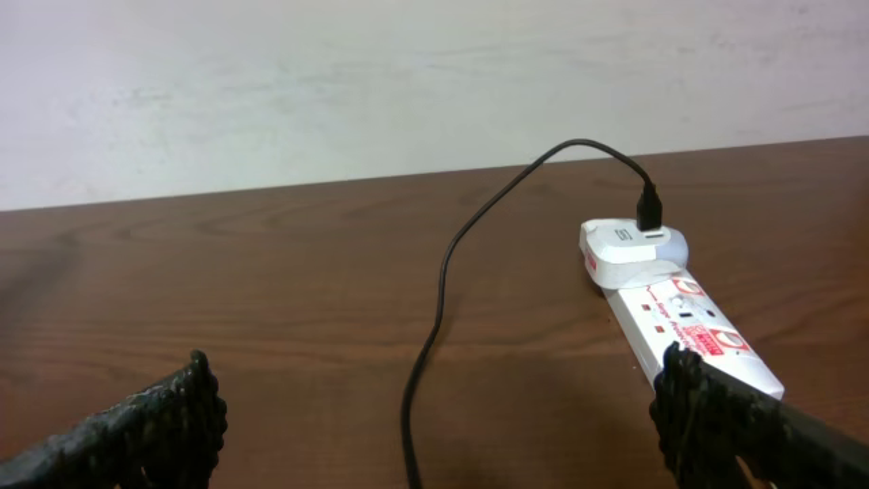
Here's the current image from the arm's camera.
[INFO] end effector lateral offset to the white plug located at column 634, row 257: right: 15 centimeters
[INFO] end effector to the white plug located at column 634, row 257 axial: 21 centimeters
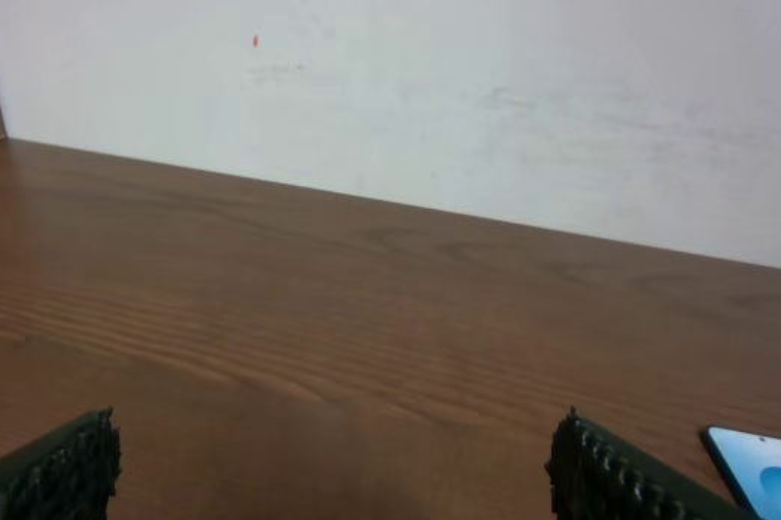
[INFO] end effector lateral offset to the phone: right: 27 centimeters
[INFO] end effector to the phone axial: 15 centimeters
